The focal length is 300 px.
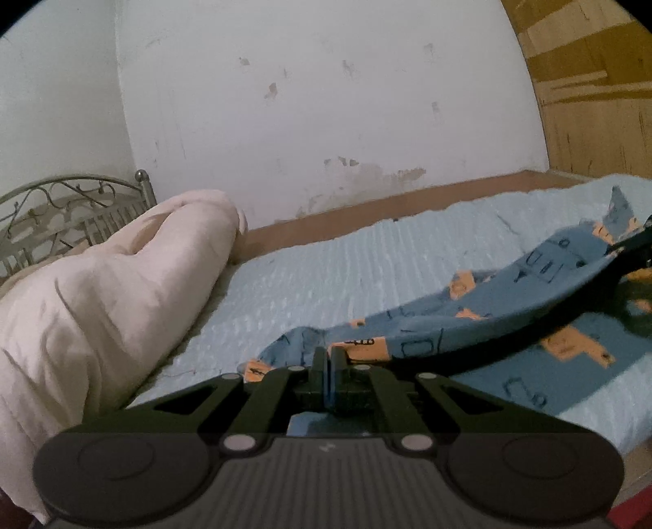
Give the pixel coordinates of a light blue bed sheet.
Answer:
(346,265)

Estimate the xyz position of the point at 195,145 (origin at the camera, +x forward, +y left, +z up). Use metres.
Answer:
(1.440, 0.737, 0.750)

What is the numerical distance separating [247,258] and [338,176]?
68.0cm

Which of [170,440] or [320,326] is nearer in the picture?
[170,440]

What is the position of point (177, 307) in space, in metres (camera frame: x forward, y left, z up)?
(0.402, 0.221, -0.039)

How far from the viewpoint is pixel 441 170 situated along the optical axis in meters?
1.361

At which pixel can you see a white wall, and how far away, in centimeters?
[326, 102], 129.3 centimeters

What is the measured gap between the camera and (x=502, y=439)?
0.053m

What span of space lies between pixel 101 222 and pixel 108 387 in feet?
4.421

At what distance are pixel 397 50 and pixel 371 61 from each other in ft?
0.478

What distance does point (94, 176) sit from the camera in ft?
3.724

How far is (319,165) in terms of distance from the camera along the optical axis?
143.3 cm

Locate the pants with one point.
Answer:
(509, 285)

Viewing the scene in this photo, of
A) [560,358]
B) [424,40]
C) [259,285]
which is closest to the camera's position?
[560,358]

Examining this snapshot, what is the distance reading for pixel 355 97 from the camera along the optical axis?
1268 mm

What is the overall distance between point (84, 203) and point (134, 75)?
3.033 ft

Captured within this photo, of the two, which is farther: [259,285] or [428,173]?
[428,173]

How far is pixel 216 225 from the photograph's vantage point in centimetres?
68.7

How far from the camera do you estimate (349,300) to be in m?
0.394

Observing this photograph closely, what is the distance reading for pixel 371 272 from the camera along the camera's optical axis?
464 mm
